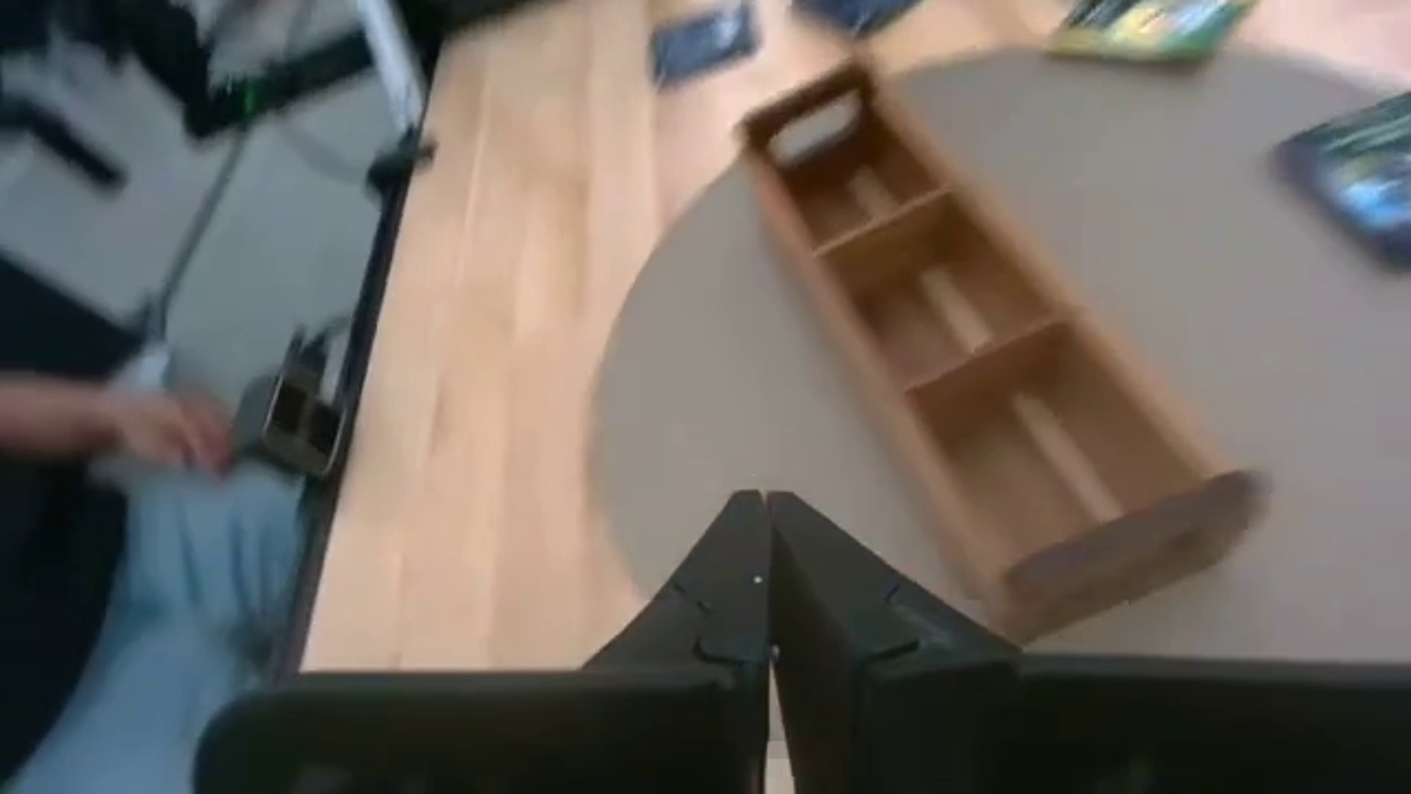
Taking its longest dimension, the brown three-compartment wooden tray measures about 237 mm.
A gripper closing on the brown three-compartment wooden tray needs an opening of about 82 mm.
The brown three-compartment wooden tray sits 250 mm from the camera.
